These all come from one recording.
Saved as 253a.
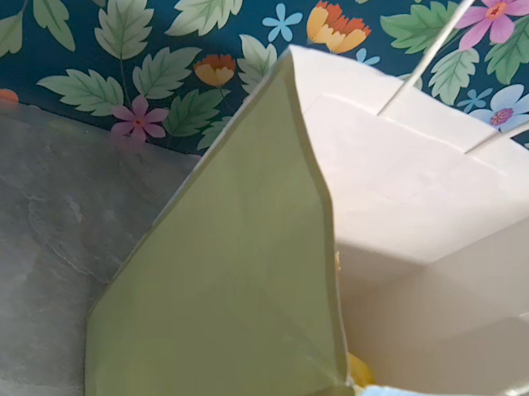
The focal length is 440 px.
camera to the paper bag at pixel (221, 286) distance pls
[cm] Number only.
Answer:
16.9
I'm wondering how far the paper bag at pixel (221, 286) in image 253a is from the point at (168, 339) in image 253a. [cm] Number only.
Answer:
5.4
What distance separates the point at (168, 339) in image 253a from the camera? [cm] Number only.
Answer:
20.1
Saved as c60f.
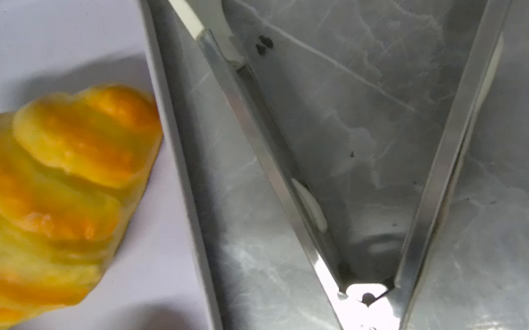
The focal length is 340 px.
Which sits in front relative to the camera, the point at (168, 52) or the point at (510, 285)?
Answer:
point at (510, 285)
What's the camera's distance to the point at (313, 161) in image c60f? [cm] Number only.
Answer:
14.5
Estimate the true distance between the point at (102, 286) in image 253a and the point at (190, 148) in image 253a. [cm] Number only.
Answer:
20.0
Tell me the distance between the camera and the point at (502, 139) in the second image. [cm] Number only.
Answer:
11.6
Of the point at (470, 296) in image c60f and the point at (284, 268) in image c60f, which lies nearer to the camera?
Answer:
point at (470, 296) in image c60f
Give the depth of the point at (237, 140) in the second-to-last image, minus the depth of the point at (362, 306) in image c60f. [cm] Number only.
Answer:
5.9
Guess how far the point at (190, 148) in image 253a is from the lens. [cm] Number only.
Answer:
51.0
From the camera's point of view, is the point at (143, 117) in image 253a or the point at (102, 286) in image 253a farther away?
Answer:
point at (143, 117) in image 253a
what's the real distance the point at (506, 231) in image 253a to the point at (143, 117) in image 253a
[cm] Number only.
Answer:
33.8
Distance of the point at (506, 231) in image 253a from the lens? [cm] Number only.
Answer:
29.4
